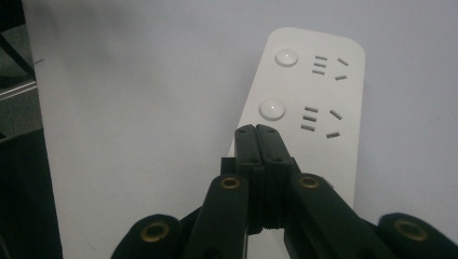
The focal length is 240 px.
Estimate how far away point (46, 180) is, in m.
0.24
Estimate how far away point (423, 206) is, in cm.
14.3
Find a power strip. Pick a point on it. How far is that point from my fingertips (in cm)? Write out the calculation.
Where the fingertips would meet: at (247, 143), depth ≈ 11.2 cm
Power strip: at (304, 100), depth ≈ 14.4 cm
Ahead = object depth - fingertip depth = 14.4 - 11.2 = 3.2 cm
Right of the fingertips ≈ 3.7 cm
Down from the fingertips ≈ -2.4 cm
Distance = sqrt(ahead^2 + right^2 + down^2) = sqrt(3.2^2 + 3.7^2 + (-2.4)^2) = 5.4 cm
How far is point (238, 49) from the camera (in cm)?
21.0
